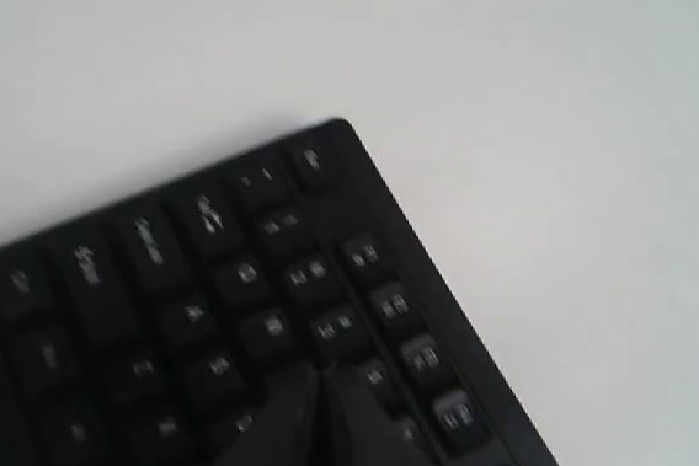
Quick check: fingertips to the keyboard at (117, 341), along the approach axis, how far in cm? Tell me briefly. 5.5 centimeters more.
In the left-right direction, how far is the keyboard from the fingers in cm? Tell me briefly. Looks like 5.6 centimeters left.
